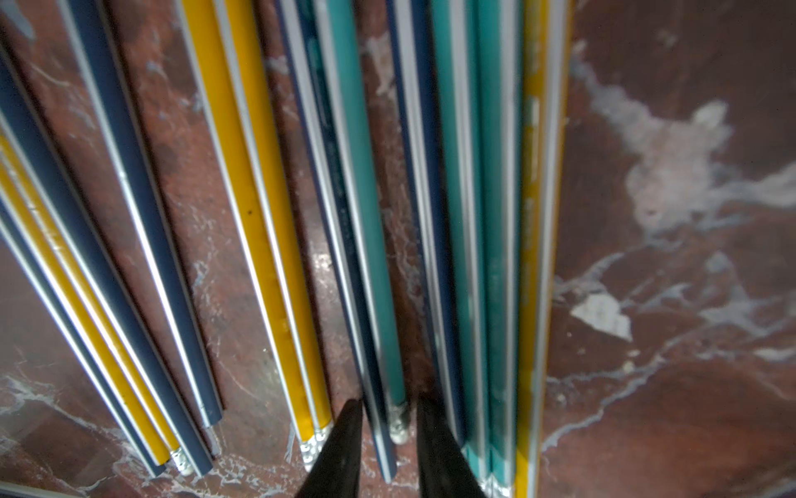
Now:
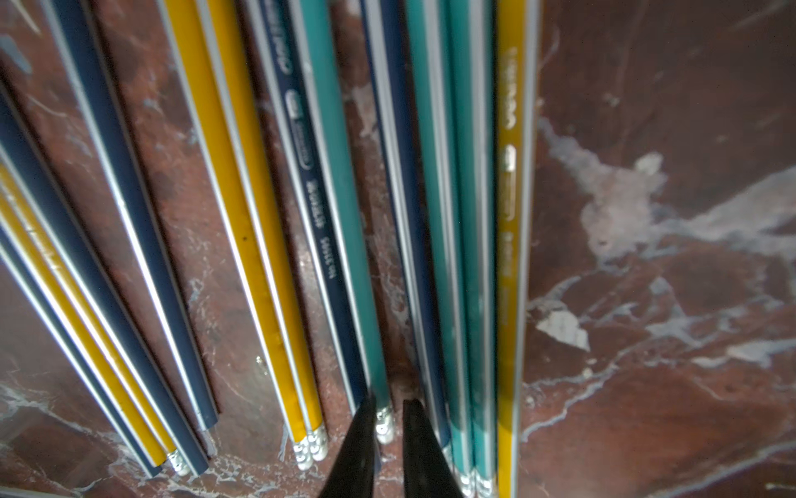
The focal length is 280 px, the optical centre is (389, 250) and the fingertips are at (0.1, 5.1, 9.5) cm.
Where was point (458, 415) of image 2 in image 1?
[475, 413]
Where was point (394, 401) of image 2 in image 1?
[409, 397]
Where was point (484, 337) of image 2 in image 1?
[507, 322]
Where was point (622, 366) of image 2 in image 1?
[670, 359]
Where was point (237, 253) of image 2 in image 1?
[242, 229]
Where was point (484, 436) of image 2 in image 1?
[504, 438]
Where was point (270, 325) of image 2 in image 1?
[277, 310]
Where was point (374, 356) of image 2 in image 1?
[388, 345]
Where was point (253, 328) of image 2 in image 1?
[259, 315]
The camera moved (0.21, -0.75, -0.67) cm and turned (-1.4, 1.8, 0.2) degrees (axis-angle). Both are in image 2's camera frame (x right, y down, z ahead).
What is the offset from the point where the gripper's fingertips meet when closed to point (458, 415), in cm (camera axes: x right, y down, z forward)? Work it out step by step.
Match in image 1: (475, 413)
Lens distortion: small
Without the rotation = (475, 413) rotated by (1.4, -1.8, -0.2) degrees = (465, 402)
Disparity in y = 402 - 415 = -13 px
Pixels from centre = 402 - 250 = 152 px
Depth = (focal length · move down - pixels from centre · move ahead) / disparity = (280 · (-0.75) - 152 · (-0.67)) / (-13) = (-210 - (-101.84)) / (-13) = -108.16 / (-13) = 8.3 cm
Right of the camera ≈ 2.1 cm
Down from the camera ≈ 4.6 cm
From the fingertips = (right, down, depth) - fingertips = (2.1, 4.6, 8.3) - (0.1, 5.1, 9.5) = (2.0, -0.5, -1.2) cm
If I closed now, would that point be between the fingertips? maybe
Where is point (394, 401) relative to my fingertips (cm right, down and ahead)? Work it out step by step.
Match in image 1: (409, 397)
Lens distortion: small, but non-square pixels can throw off triangulation
Depth ≈ 10.3 cm
Right of the camera ≈ 0.2 cm
Down from the camera ≈ 5.2 cm
From the fingertips = (right, down, depth) - fingertips = (0.2, 5.2, 10.3) - (0.1, 5.1, 9.5) = (0.1, 0.1, 0.8) cm
If I closed now, would that point be between the fingertips? maybe
